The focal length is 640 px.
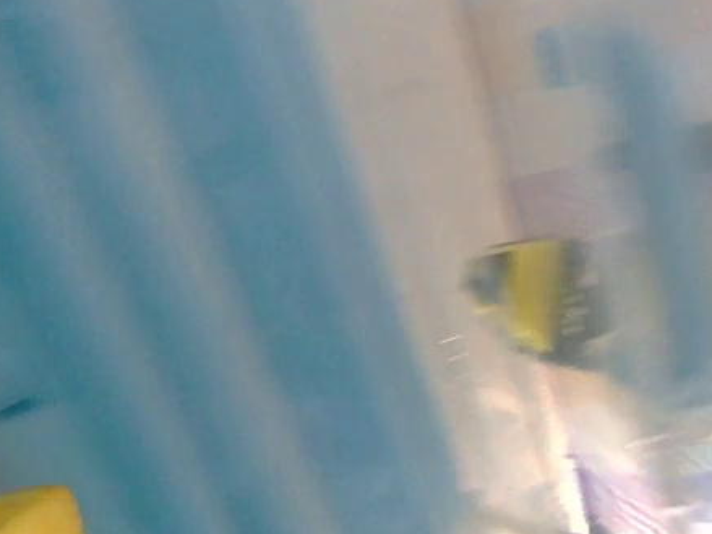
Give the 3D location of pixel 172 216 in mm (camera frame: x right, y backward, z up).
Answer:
(-78, -280, 22)

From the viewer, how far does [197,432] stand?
0.897 feet

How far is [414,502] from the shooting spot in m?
0.398

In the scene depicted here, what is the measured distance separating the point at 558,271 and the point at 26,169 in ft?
0.764

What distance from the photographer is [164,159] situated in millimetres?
280

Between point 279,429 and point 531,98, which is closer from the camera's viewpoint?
point 279,429

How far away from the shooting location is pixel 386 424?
0.385m

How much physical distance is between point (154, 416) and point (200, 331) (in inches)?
1.63

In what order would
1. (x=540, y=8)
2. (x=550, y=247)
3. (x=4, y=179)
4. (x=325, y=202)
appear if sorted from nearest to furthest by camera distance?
(x=4, y=179) → (x=550, y=247) → (x=325, y=202) → (x=540, y=8)

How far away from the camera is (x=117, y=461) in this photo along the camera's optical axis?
24.3 centimetres

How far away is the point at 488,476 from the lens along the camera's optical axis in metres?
0.483

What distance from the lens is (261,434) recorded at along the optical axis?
0.303m

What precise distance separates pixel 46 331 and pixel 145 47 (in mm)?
129

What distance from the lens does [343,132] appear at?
1.281 feet

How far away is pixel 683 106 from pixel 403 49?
28.7cm

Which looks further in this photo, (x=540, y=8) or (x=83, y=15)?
(x=540, y=8)

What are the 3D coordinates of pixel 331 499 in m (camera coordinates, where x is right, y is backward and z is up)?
(-0.013, -0.336, -0.123)

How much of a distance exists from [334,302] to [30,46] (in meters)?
0.191

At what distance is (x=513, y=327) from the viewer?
0.297 metres

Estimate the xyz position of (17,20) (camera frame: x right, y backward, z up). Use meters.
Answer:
(-0.121, -0.236, 0.089)

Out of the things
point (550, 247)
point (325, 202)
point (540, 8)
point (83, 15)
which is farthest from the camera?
point (540, 8)

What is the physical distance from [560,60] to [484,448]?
1.258 feet

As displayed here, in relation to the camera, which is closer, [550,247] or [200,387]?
[200,387]
